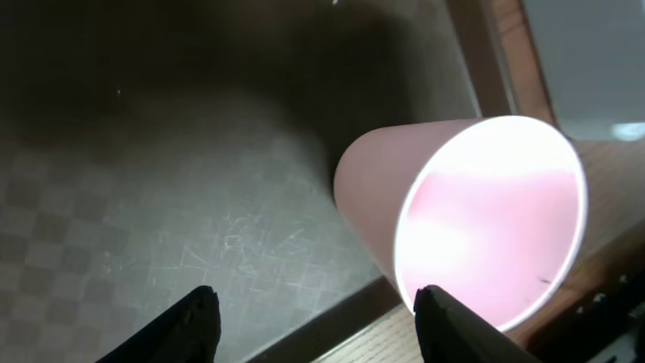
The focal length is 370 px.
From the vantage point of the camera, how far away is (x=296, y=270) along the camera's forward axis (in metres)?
0.193

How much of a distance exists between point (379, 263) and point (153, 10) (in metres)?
0.136

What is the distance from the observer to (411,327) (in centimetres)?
22.8

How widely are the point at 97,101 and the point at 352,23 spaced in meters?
0.120

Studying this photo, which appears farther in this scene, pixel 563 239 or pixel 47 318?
pixel 47 318

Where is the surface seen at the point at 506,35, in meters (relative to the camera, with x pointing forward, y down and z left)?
(0.205, -0.082, -0.103)

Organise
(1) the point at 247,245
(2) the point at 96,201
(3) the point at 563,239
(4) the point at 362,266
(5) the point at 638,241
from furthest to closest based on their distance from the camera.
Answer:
(5) the point at 638,241
(4) the point at 362,266
(1) the point at 247,245
(2) the point at 96,201
(3) the point at 563,239

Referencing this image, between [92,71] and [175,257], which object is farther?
[175,257]

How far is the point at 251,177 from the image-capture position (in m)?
0.176

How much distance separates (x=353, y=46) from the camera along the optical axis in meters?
0.179

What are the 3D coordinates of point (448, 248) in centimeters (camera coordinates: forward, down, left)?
(16.8, 3.1, -5.8)

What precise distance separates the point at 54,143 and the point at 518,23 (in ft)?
0.791

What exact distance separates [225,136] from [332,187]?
60mm

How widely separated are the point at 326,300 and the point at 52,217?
138 millimetres

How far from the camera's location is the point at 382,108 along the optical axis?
190mm

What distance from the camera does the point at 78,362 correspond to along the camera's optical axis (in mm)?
167

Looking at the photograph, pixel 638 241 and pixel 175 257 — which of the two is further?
pixel 638 241

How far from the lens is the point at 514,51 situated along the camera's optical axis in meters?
0.210

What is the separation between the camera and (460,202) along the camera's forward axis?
0.559ft

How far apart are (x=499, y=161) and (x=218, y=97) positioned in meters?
0.122

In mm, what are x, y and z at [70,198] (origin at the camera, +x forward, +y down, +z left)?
(153, 7, 108)

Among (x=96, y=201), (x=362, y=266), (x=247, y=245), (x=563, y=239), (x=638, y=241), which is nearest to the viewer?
(x=563, y=239)

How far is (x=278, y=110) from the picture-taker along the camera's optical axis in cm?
17.3
